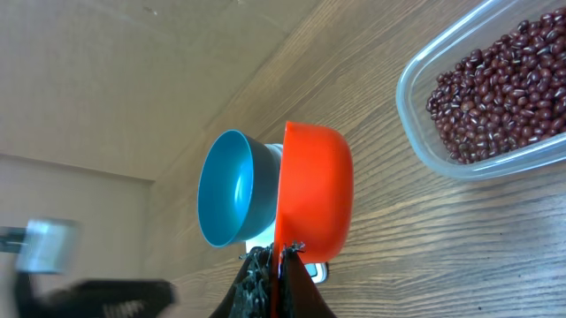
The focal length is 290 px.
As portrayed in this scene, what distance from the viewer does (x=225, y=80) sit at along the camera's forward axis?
2.106 feet

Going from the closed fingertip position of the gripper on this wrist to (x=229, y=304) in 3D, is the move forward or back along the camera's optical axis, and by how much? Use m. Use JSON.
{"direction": "back", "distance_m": 0.035}

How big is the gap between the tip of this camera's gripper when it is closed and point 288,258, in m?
0.015

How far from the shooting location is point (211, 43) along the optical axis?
550 millimetres

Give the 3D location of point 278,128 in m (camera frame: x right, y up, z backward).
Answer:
(-0.005, 0.051, -0.509)

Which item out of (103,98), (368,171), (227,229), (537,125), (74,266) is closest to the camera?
(537,125)

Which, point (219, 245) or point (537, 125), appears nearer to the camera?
point (537, 125)

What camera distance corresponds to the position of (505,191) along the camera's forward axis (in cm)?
23.6

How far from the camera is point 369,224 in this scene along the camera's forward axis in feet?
1.078

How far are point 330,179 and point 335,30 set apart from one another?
40.1cm

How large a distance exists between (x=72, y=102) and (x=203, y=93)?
0.297 metres

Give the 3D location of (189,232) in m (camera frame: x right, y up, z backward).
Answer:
(-0.229, -0.190, -0.721)

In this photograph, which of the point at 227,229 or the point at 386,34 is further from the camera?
the point at 227,229

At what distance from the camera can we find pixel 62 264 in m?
0.233

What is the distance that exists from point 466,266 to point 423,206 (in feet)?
0.206

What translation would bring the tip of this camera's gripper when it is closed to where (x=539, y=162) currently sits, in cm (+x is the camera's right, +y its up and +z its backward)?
(15.7, 3.2, -7.7)

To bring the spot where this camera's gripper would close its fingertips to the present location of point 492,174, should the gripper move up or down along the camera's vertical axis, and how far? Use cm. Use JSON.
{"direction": "up", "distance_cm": 2.4}

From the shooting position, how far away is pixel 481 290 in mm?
235

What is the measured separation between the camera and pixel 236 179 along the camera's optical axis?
489 mm

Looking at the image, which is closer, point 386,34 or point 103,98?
point 386,34

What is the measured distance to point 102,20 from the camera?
0.485 m

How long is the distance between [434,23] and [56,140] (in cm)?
91.2

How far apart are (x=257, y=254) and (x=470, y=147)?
216 millimetres

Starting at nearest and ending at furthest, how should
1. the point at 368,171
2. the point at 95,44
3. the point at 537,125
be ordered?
the point at 537,125, the point at 368,171, the point at 95,44

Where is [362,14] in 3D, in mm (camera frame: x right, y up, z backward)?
(115, 203, -405)

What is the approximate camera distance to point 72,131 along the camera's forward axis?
29.38 inches

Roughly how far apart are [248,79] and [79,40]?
319mm
